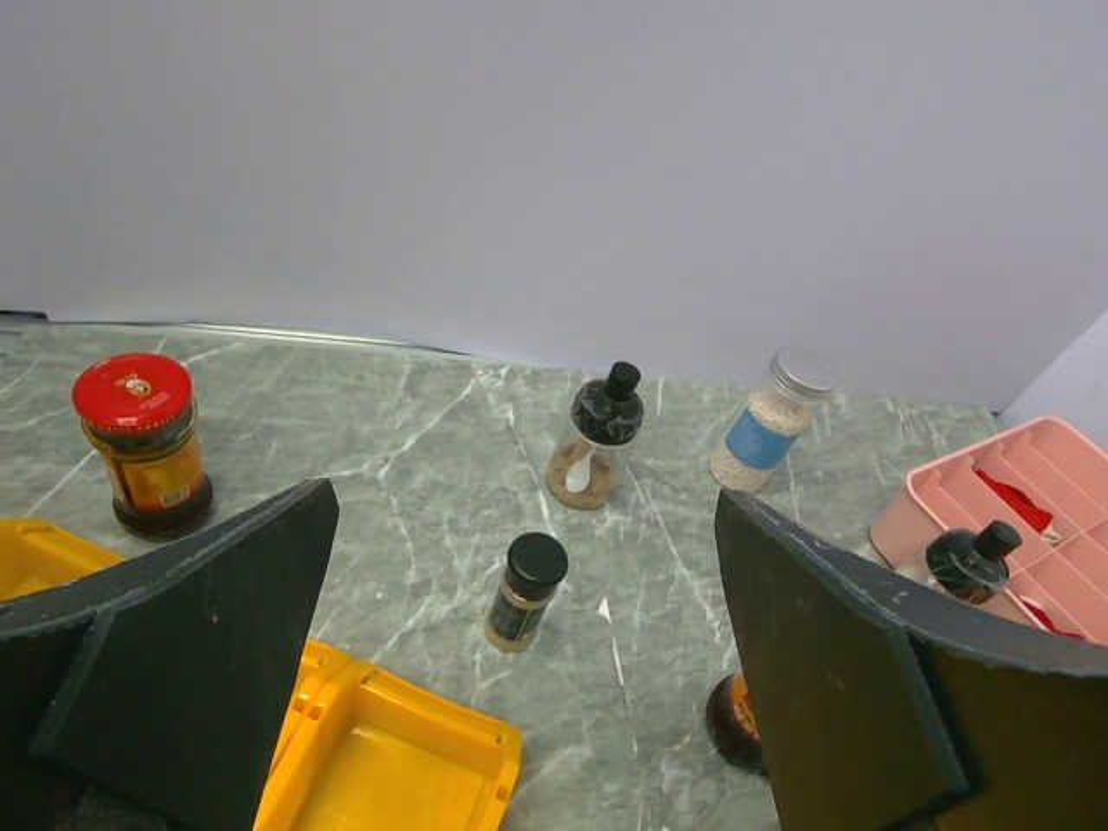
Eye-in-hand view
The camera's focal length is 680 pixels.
the small black-capped bottle at (537, 566), width
A) 6.1 centimetres B) 3.6 centimetres C) 2.1 centimetres
B
What's the camera's distance to the small black-capped bottle at (537, 566)?
A) 23.3 centimetres B) 12.3 centimetres C) 44.1 centimetres D) 6.5 centimetres
C
What's the camera's distance to the red-lidded jar at (132, 399)?
A) 41.7 centimetres B) 7.8 centimetres C) 23.9 centimetres D) 13.6 centimetres
A
